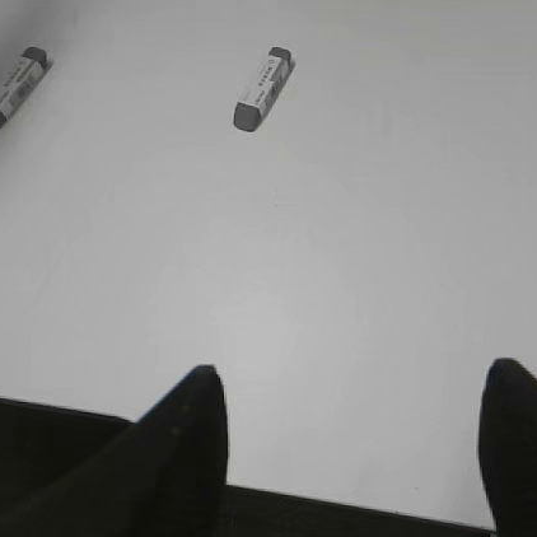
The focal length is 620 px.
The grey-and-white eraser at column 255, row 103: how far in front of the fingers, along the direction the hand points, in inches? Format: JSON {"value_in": 12.5}
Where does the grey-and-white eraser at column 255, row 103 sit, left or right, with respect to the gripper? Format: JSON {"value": "left"}
